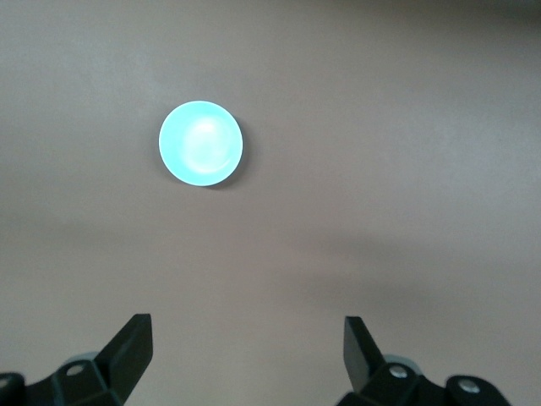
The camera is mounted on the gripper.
**Question:** Which direction along each gripper axis, and how far, to get the fingertips on the light blue bowl at (199, 133) (centimetres)?
**Answer:** Left by 9.7 centimeters, then up by 12.8 centimeters, then forward by 35.3 centimeters

